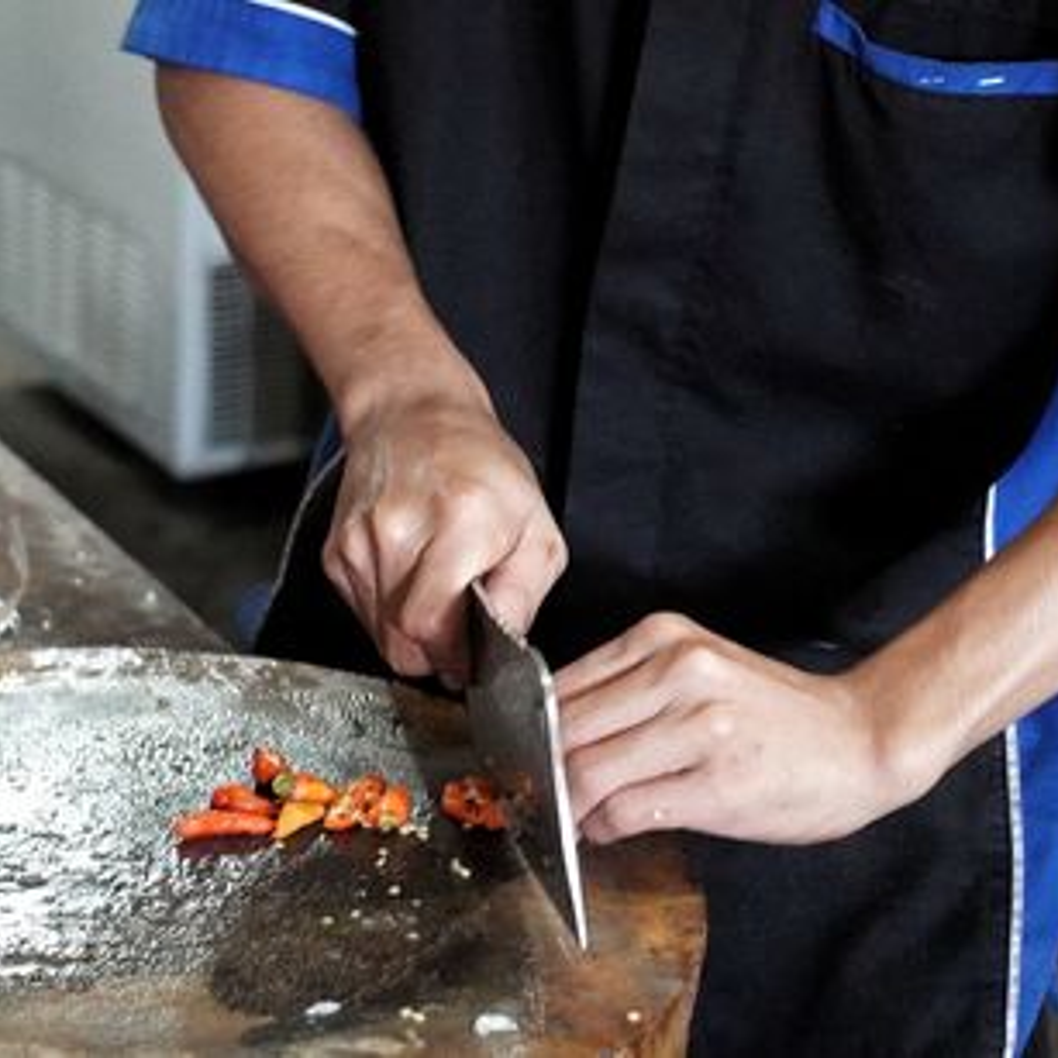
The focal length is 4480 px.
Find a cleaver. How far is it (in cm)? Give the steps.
Position in the image: (525, 756)
Opposite edges: (473, 584), (580, 945)
Span in pixels = sqrt((580 - 473)^2 + (945 - 584)^2) = 377 px
True span ≈ 16.0 cm
Distance from the camera = focal length * true span / span in pixels = 4480 * 16.0 / 377 = 190.1 cm
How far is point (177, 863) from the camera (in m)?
1.948
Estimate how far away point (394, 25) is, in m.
2.134
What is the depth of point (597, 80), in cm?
212.4
